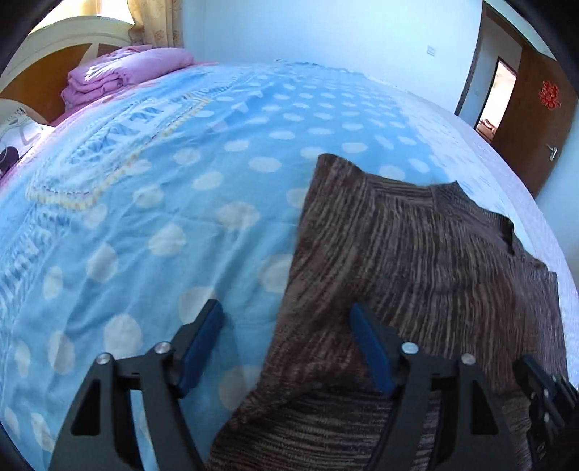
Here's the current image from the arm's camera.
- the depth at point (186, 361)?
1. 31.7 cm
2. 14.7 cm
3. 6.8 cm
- 3
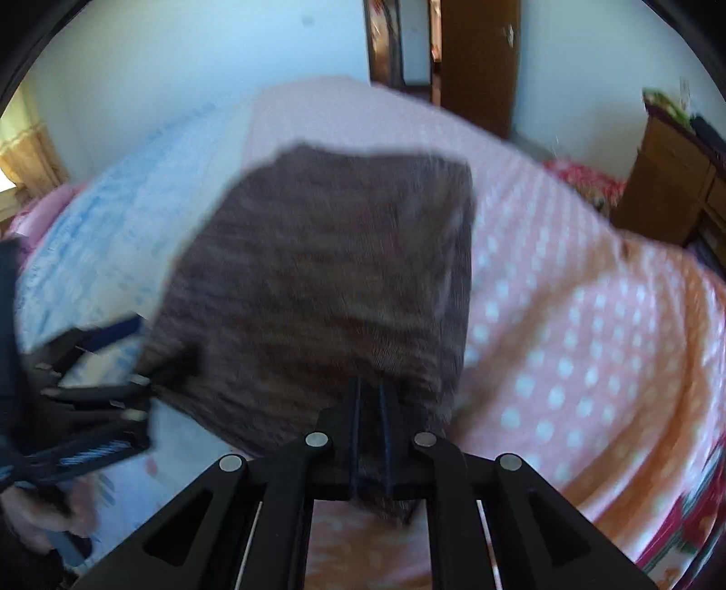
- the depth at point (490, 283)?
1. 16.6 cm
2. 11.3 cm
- 1
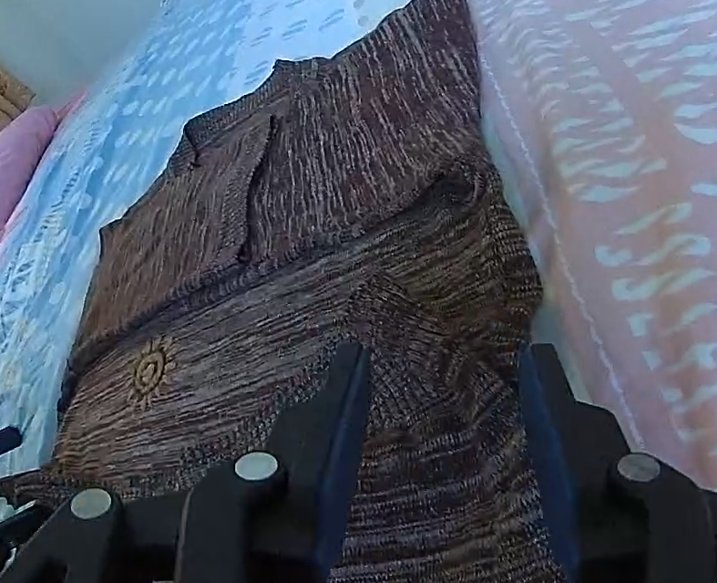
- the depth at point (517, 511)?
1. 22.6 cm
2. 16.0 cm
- 2
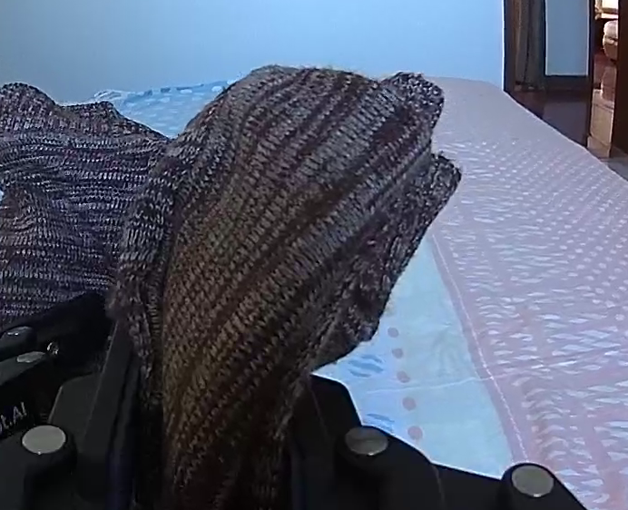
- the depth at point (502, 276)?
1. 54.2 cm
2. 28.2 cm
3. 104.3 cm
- 1
